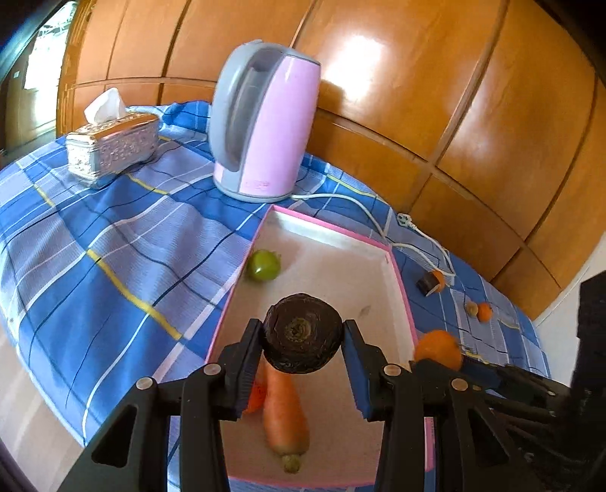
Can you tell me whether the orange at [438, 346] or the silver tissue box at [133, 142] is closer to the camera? the orange
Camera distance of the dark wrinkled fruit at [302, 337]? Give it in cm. 10.6 cm
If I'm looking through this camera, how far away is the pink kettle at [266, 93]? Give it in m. 0.235 m
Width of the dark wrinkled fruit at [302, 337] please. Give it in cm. 3.8 cm
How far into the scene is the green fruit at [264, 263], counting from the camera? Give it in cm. 22.2 cm
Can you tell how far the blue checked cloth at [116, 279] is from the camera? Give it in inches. 6.8 in
